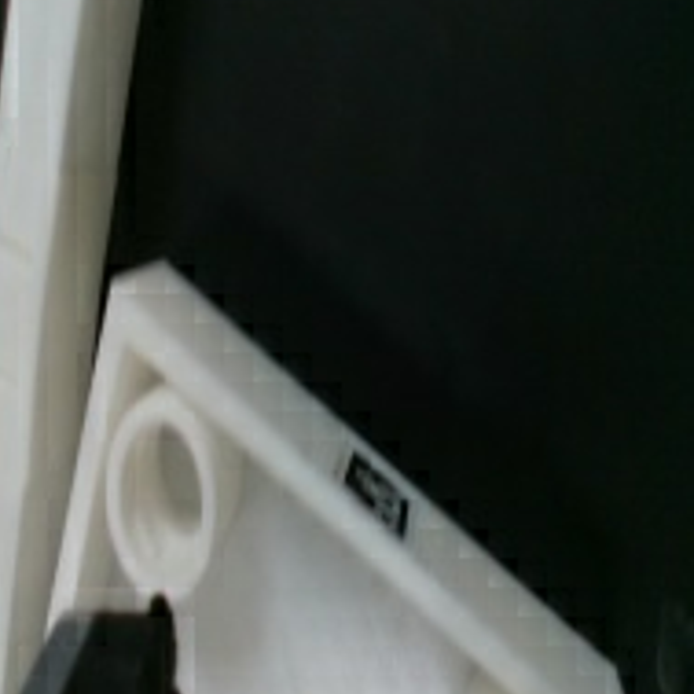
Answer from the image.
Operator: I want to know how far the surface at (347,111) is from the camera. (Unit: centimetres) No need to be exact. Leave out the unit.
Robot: 18
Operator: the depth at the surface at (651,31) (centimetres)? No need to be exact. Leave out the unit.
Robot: 16
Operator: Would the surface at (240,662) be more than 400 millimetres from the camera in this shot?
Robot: no
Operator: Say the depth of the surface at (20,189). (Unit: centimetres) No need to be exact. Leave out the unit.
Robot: 17
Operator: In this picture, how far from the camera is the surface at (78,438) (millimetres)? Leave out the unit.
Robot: 201
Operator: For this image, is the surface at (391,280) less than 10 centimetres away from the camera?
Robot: no
